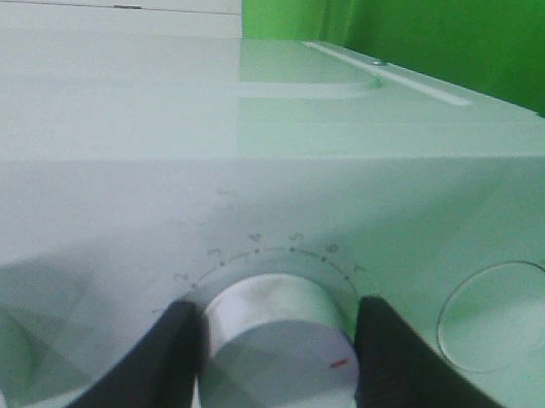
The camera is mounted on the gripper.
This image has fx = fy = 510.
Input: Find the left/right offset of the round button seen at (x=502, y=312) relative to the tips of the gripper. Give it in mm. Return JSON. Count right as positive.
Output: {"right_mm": 58}
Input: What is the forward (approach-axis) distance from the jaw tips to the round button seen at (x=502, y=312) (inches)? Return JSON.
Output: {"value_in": 0.4}
